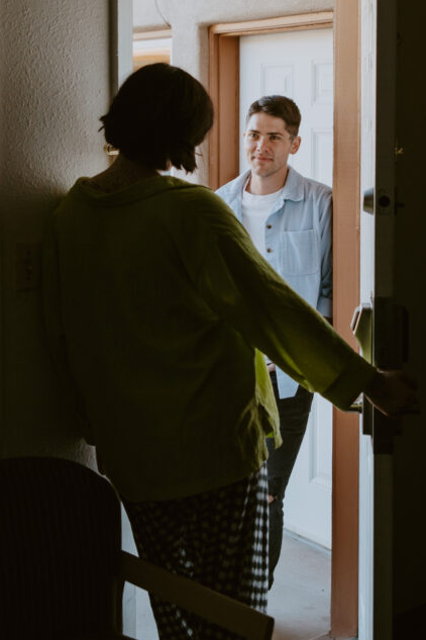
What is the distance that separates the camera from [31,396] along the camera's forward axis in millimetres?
2253

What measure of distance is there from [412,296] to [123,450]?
1292mm

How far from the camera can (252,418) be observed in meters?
2.09

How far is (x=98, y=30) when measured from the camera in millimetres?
2271

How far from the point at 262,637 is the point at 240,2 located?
2.72 m

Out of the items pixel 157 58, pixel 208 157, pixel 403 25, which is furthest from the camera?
pixel 157 58

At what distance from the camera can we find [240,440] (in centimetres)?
206

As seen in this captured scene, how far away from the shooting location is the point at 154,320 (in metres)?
1.99

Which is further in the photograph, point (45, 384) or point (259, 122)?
point (259, 122)

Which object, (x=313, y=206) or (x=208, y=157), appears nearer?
(x=313, y=206)

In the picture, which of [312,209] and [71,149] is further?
[312,209]

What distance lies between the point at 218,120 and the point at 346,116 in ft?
3.90

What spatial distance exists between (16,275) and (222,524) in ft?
2.22

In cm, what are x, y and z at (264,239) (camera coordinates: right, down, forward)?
(16, -25, 323)

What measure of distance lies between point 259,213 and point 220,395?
1.34 metres

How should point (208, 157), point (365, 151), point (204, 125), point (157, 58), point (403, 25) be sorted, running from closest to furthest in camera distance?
point (204, 125)
point (365, 151)
point (403, 25)
point (208, 157)
point (157, 58)

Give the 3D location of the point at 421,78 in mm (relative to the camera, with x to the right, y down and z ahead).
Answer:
(606, -702, 3005)

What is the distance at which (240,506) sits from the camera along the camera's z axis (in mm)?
2089

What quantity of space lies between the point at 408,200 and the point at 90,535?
1484 millimetres

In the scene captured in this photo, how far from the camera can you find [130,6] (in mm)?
2308

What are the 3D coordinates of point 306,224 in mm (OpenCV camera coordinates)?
(285, -290, 3164)

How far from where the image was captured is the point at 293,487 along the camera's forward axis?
399 cm

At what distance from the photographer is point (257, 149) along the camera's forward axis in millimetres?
3234
